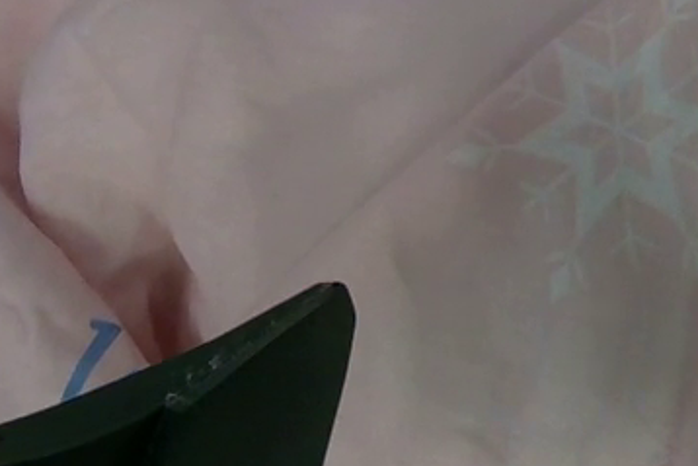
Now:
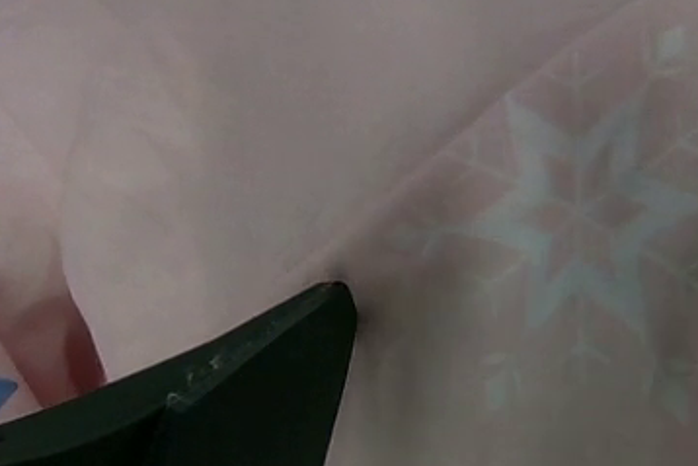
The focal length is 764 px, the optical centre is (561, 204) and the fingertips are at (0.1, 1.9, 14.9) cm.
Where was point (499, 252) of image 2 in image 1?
[550, 165]
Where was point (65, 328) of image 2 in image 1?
[147, 287]
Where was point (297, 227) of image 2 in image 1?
[378, 157]
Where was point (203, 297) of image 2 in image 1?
[298, 224]
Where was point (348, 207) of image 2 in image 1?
[416, 144]
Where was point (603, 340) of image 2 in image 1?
[647, 229]
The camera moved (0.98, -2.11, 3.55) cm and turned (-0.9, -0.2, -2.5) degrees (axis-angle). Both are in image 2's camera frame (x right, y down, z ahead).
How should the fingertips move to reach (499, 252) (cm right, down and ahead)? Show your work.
Same point in image 1: (550, 165)
Lens distortion: small
With the camera's turn undone = (550, 165) rotated by (0.9, 0.2, 2.5) degrees = (555, 153)
Parallax in y = 153 - 252 = -99 px
Pixels from centre = 153 - 204 = -51 px
Depth = (focal length * move down - pixels from centre * move ahead) / parallax = (764 * (-2.11) - (-51) * 3.55) / (-99) = (-1612.04 - (-181.05)) / (-99) = -1430.99 / (-99) = 14.5 cm
Right of the camera = (x - centre x) * depth / focal length = (499 - 561) * 14.5 / 764 = -1.2 cm
Down from the camera = (y - centre y) * depth / focal length = (252 - 204) * 14.5 / 764 = 0.9 cm
From the fingertips = (right, down, depth) - fingertips = (-1.2, 0.9, 14.5) - (0.1, 1.9, 14.9) = (-1.3, -1.0, -0.4) cm
Is that point where the fingertips would close? maybe
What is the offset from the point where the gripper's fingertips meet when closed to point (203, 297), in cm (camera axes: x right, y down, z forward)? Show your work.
Same point in image 1: (298, 224)
Lens distortion: small
With the camera's turn undone = (298, 224) rotated by (0.9, 0.2, 2.5) degrees = (301, 201)
Parallax in x = 301 - 203 = 98 px
Pixels from centre = 301 - 561 = -260 px
Depth = (focal length * move right - pixels from centre * move ahead) / parallax = (764 * 0.98 - (-260) * 3.55) / 98 = (748.72 - (-923)) / 98 = 1671.72 / 98 = 17.1 cm
Right of the camera = (x - centre x) * depth / focal length = (203 - 561) * 17.1 / 764 = -8.0 cm
Down from the camera = (y - centre y) * depth / focal length = (297 - 204) * 17.1 / 764 = 2.1 cm
From the fingertips = (right, down, depth) - fingertips = (-8.0, 2.1, 17.1) - (0.1, 1.9, 14.9) = (-8.1, 0.2, 2.2) cm
Is that point where the fingertips would close? no
